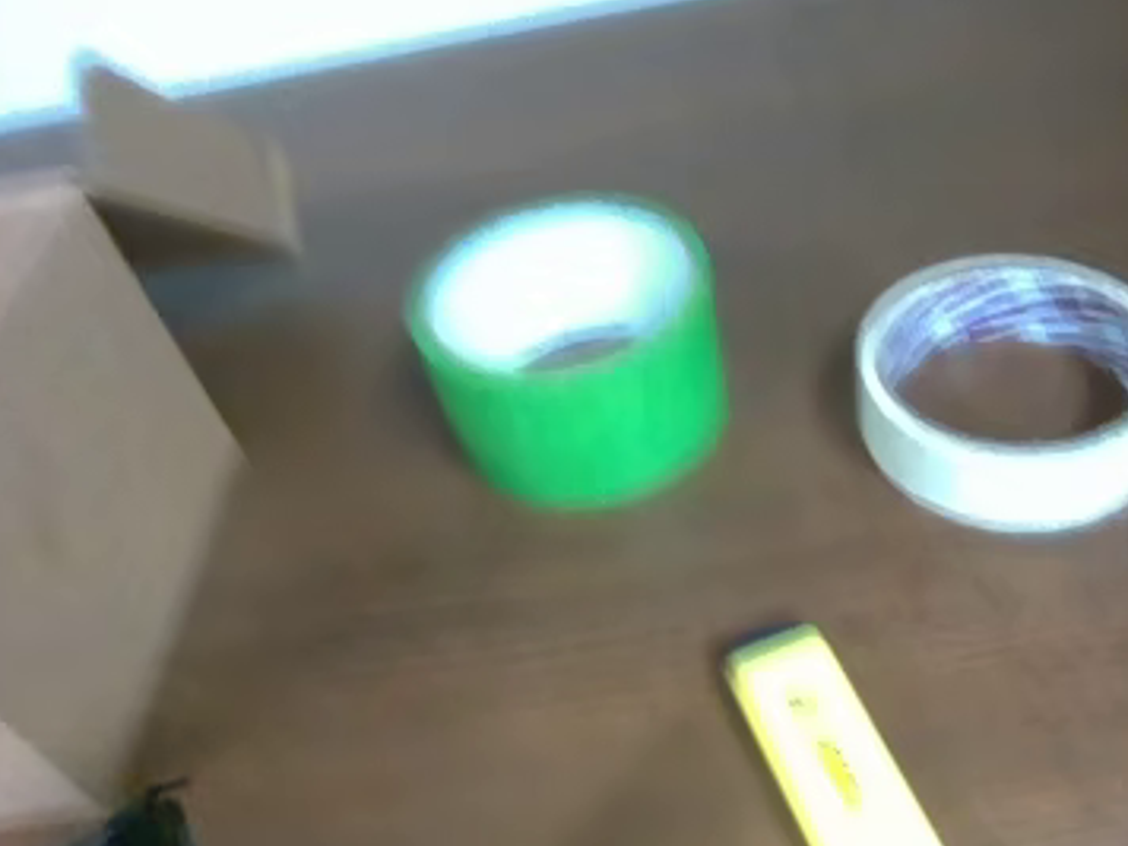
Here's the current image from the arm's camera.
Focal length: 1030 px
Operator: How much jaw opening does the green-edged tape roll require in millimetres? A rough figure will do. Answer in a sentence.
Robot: The real width of the green-edged tape roll is roughly 82 mm.
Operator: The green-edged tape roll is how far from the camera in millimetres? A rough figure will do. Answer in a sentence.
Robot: As far as I can tell, the green-edged tape roll is 353 mm from the camera.
